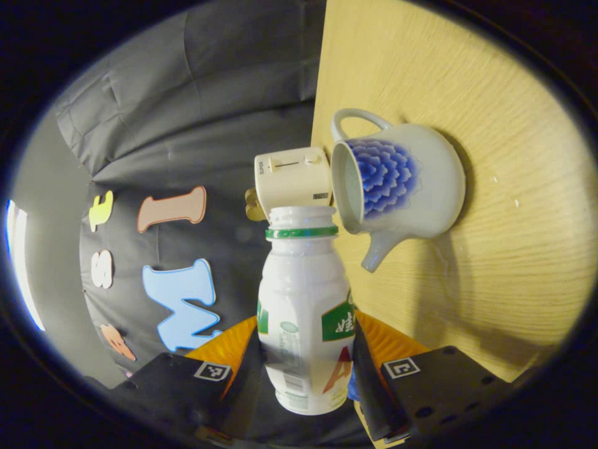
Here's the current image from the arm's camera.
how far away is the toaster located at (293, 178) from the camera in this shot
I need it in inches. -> I'd estimate 15.8 inches.
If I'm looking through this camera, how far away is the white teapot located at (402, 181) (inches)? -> Maybe 3.4 inches.
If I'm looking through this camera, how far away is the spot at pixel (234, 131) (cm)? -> That's 70.5 centimeters.
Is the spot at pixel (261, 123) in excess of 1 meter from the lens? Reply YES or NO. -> NO.
